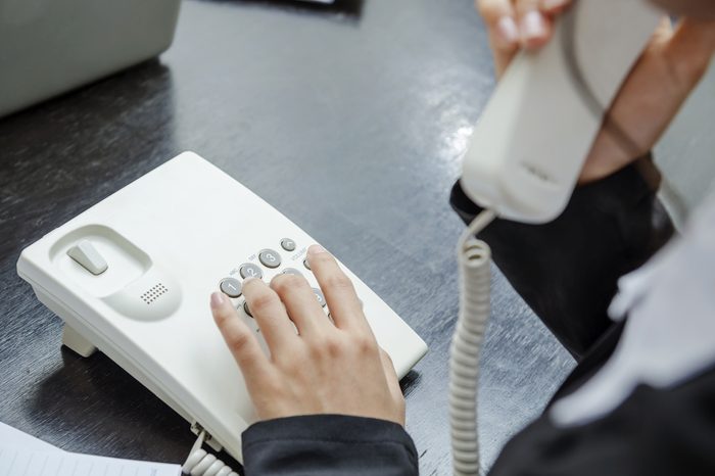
Query: Checking: how far is the spot at (x=707, y=297) from my camera right now? Tell me briefly.
Result: The spot at (x=707, y=297) appears at a camera distance of 0.443 m.
Query: Checking: how far is the spot at (x=491, y=154) from my camera right now? Tell me briefly.
Result: The spot at (x=491, y=154) appears at a camera distance of 0.578 m.
Query: Checking: how far is the white telephone from my camera right now? Tell me briefly.
Result: The white telephone appears at a camera distance of 0.669 m.
Query: Checking: how far is the spot at (x=34, y=375) from my camera right now? Tell me briefly.
Result: The spot at (x=34, y=375) appears at a camera distance of 0.671 m.
